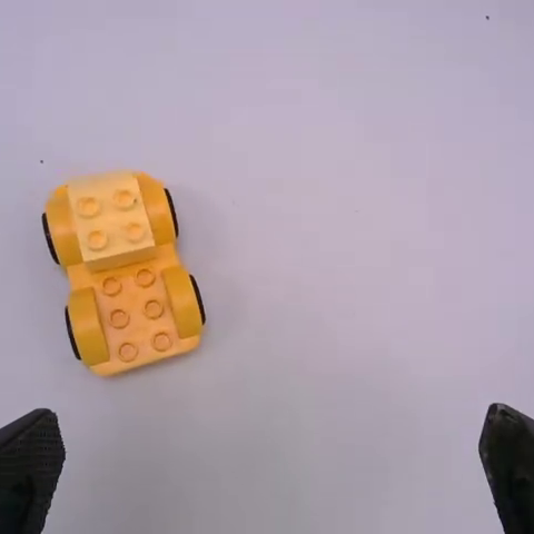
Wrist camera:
Prompt: To push the black wheel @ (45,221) off the nearer of the photo's left and right edges, which side of it do I poke, right or left?
Response: right

Prompt: Suppose the pale yellow block @ (114,228) and a cup placed at the exact middle of the image trade positions. Which way does the pale yellow block @ (114,228) travel, left or right?
Response: right

Prompt: Say the pale yellow block @ (114,228) is blown leftward. Does it drift toward the middle or the edge of the image?
Response: the edge

Prompt: To move the black wheel farther from the middle of the picture, which way would it have to go, left or right?
Response: left

